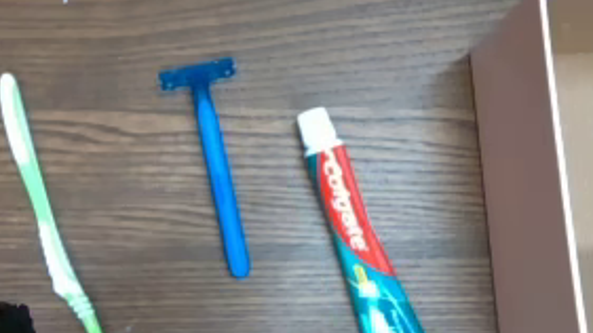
What distance separates the spot at pixel (142, 83) from the camera? Measure in centimetres. 37.5
What depth does the camera see the spot at pixel (180, 165) at? Measure in centimetres. 37.0
Tell me by how much the spot at pixel (15, 66) is farther from the camera than the spot at pixel (526, 60). Measure in centimetres. 7.3
Determine the distance from the spot at pixel (585, 123) to the spot at pixel (446, 281). Measure in centimetres. 12.3
